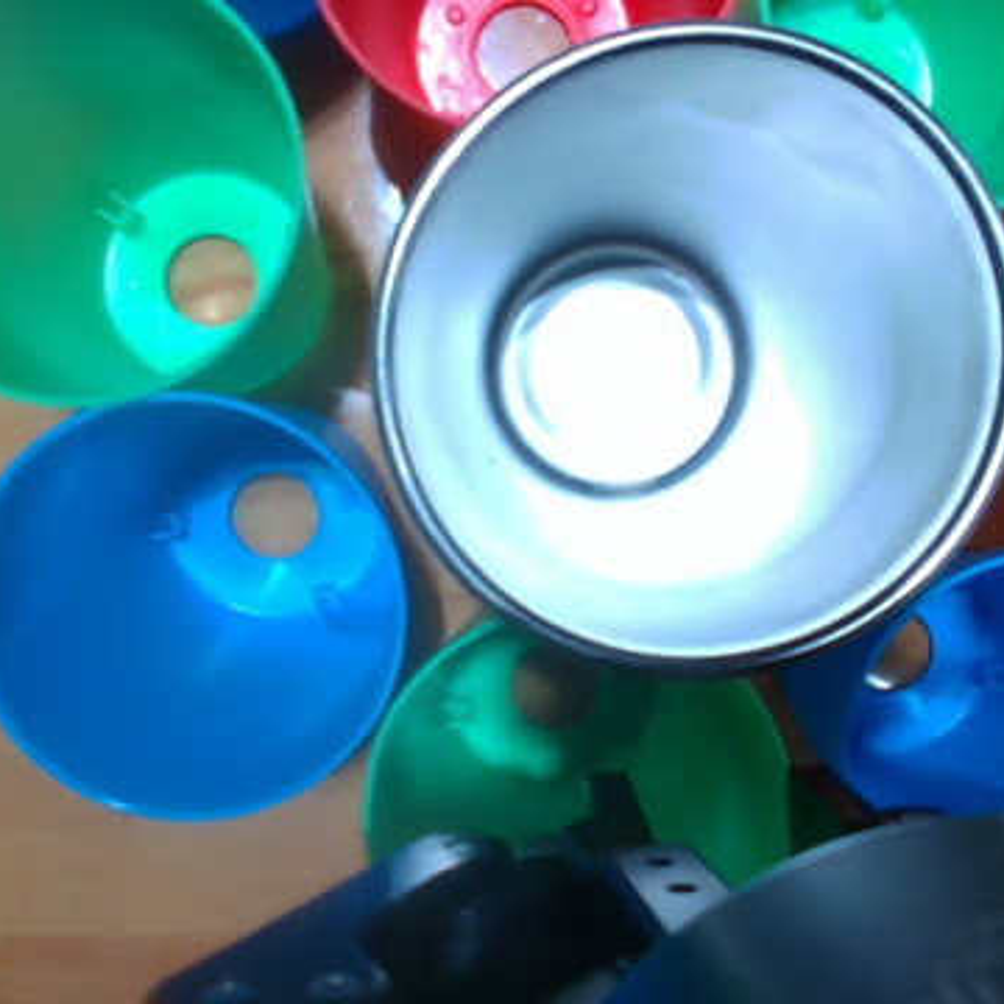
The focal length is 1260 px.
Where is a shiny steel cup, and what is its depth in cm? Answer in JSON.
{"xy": [701, 344], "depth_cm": 30.6}
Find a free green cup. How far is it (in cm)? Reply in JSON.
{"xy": [486, 765], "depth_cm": 31.5}
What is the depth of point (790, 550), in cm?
21.8
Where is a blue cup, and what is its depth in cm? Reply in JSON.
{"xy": [188, 659], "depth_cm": 28.1}
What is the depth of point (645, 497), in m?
0.306
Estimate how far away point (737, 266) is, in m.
0.275
